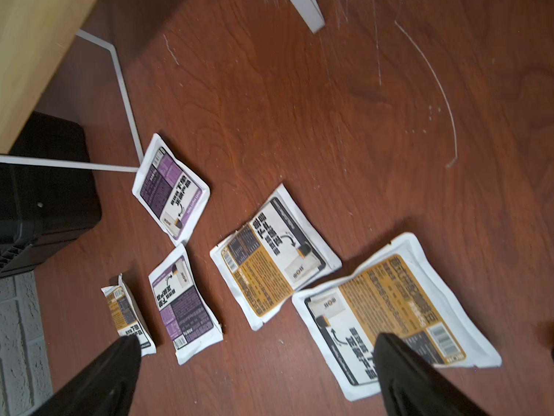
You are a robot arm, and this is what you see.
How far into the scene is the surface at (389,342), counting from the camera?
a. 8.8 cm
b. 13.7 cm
a. 8.8 cm

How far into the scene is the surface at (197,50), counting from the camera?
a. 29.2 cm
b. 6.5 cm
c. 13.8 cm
a. 29.2 cm

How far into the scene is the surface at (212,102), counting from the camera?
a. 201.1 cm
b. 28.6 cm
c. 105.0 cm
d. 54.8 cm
b. 28.6 cm

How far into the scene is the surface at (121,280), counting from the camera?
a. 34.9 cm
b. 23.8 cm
a. 34.9 cm

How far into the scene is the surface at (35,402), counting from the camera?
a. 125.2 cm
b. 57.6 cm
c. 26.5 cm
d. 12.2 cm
b. 57.6 cm

